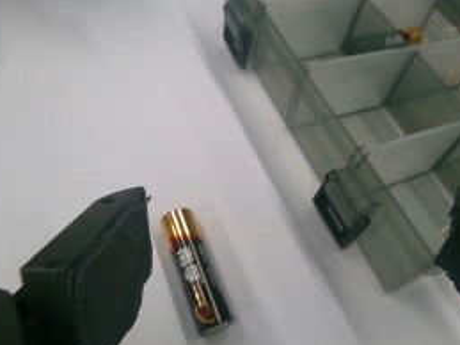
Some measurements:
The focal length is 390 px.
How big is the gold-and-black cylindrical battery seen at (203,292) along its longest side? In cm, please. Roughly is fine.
5 cm
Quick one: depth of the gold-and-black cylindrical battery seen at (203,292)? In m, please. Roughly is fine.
0.14 m
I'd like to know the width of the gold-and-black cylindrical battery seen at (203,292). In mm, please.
12 mm
